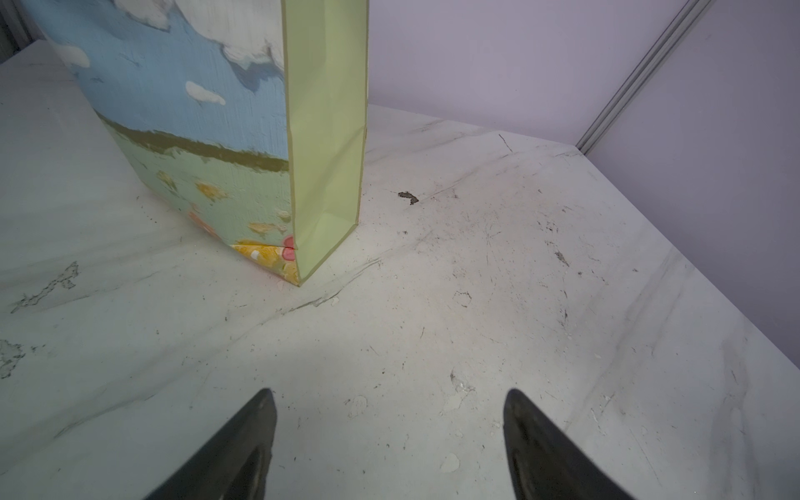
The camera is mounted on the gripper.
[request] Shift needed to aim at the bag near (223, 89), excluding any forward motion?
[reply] 8.8 centimetres left, 9.0 centimetres up.
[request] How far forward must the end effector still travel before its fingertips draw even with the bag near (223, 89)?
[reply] 11.0 centimetres.
